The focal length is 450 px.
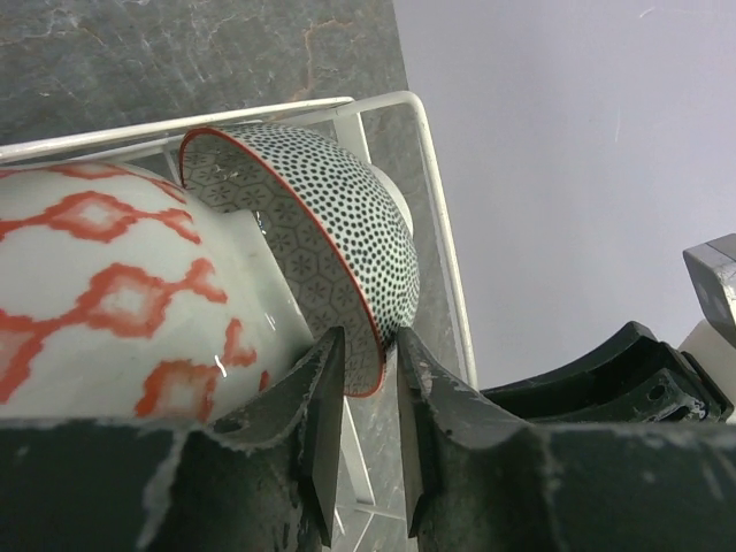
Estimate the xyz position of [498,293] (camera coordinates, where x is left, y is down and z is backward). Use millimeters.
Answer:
(-174, 26, -634)

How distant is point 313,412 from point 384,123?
0.441m

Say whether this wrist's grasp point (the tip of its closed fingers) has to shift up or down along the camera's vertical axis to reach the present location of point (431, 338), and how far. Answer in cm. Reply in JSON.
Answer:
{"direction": "down", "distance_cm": 6.1}

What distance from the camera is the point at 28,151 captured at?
0.088m

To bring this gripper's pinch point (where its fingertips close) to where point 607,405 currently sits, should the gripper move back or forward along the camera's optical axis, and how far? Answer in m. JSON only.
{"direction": "forward", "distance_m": 0.054}

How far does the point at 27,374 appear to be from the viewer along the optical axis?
0.074 m

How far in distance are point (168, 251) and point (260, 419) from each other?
0.043m

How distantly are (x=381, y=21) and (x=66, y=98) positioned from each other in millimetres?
379

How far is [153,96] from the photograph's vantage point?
0.761ft

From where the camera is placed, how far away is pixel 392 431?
0.461 metres

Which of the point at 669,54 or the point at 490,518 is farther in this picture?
the point at 669,54

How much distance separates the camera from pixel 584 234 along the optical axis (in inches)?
22.09

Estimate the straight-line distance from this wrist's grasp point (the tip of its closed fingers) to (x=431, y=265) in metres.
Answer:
0.439

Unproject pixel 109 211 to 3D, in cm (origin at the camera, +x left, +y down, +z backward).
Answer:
(5.5, -1.3, -9.2)

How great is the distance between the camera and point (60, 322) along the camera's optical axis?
0.255 feet

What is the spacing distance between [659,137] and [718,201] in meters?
0.097

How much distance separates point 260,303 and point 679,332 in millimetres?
611

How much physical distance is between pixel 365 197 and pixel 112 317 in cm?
7.8

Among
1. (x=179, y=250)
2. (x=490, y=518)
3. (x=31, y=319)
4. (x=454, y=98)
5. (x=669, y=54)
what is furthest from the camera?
(x=454, y=98)

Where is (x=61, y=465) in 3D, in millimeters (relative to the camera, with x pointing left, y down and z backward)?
(22, 14, -32)

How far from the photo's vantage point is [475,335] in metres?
0.674

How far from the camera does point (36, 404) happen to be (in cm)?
7.4

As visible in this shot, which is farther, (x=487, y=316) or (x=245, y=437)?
(x=487, y=316)

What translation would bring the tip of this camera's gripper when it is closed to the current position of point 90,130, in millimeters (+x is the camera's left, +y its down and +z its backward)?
(128, -85, -53)

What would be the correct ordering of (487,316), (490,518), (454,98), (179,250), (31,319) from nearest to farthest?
(490,518) < (31,319) < (179,250) < (454,98) < (487,316)

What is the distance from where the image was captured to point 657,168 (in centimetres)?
50.5

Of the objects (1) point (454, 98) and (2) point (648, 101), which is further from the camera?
(1) point (454, 98)
